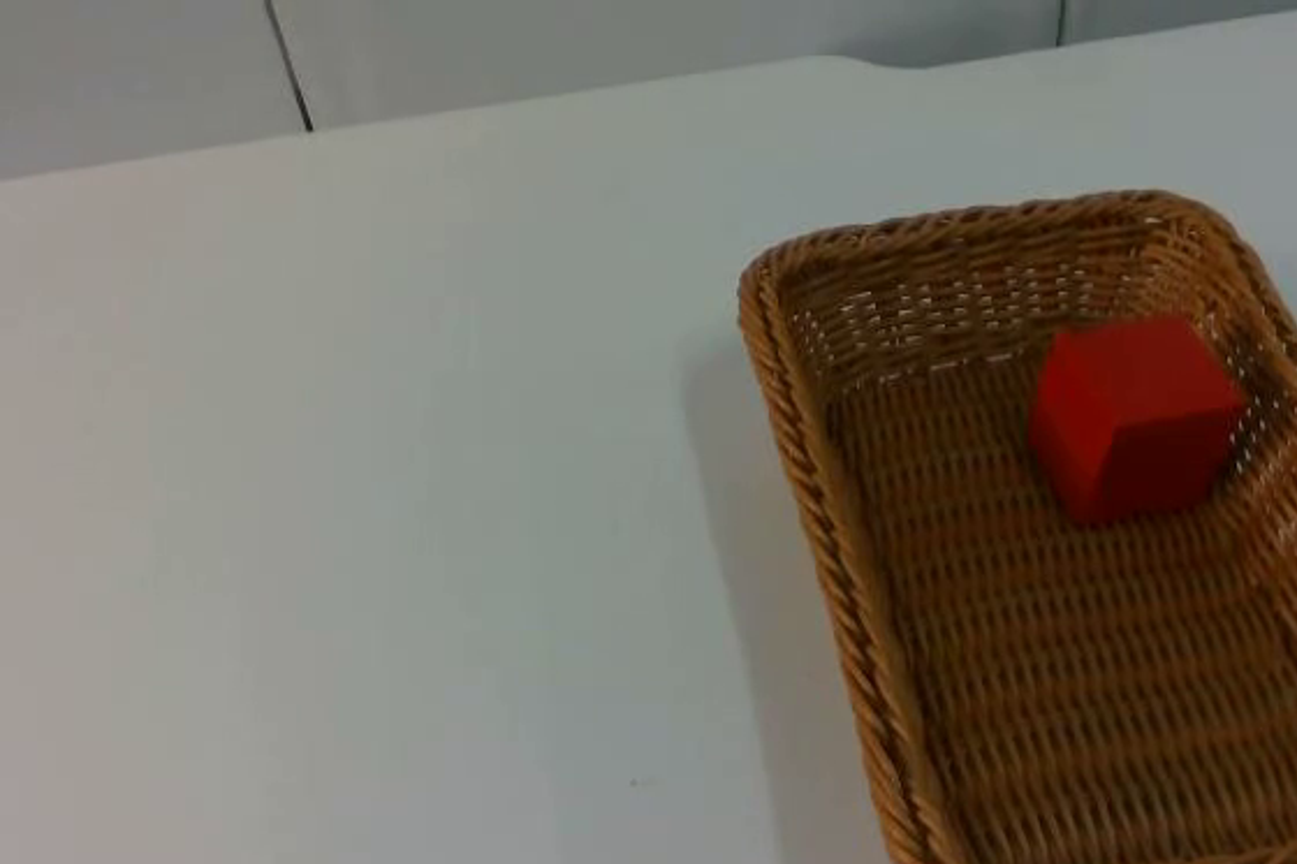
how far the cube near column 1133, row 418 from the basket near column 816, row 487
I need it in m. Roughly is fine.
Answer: I'd say 0.11 m.
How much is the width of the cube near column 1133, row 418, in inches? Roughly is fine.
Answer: About 3 in across.
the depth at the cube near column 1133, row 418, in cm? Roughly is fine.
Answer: Maybe 47 cm.
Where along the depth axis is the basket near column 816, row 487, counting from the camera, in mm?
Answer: 457 mm, roughly.
